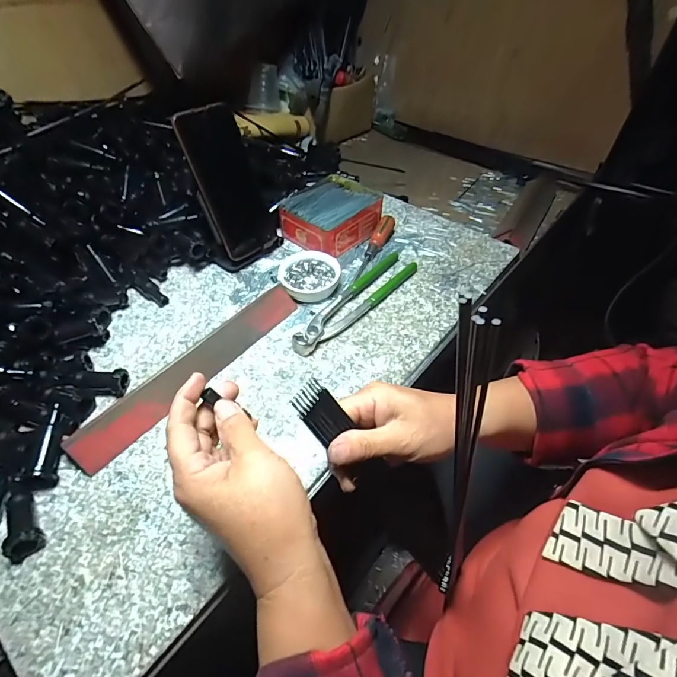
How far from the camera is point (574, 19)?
2.272ft

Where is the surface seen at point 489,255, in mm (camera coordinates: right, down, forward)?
(207, -114, 548)

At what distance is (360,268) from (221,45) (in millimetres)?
434

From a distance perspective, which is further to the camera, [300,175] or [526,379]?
[300,175]

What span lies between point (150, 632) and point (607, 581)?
11.34 inches

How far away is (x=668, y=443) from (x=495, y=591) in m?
0.17

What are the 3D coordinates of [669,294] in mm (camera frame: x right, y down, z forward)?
(1247, -166, 1512)

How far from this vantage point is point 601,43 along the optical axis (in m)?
0.80

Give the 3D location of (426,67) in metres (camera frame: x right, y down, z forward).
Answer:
(0.161, -0.495, 0.734)

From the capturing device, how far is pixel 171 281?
0.52 m

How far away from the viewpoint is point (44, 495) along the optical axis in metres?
0.33

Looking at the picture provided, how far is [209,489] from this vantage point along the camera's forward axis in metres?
0.22

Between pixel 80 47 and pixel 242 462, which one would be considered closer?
pixel 242 462

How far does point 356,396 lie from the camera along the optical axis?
30.7 cm

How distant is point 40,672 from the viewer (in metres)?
0.26

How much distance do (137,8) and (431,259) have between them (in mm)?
498

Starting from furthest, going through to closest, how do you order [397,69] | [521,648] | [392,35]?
[397,69], [392,35], [521,648]

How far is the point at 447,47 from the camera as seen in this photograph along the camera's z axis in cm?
67.4

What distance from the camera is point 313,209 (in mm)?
559

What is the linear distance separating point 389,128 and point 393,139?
28 mm

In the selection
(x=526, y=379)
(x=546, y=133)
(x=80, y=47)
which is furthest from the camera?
(x=546, y=133)

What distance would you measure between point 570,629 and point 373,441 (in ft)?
0.49

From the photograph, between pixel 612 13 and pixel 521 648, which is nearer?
pixel 521 648
